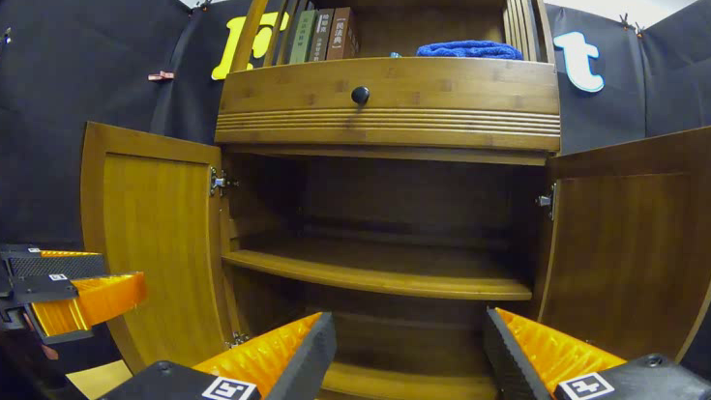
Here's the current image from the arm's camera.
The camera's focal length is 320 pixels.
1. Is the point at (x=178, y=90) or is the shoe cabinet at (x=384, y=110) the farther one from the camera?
The point at (x=178, y=90), by depth.
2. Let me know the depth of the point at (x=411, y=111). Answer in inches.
16 in.
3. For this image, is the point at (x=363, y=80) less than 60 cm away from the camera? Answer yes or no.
yes
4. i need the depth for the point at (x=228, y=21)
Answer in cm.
Roughly 95 cm.
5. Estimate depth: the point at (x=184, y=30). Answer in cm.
Roughly 96 cm.
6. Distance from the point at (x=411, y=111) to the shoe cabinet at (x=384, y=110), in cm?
My estimate is 4 cm.
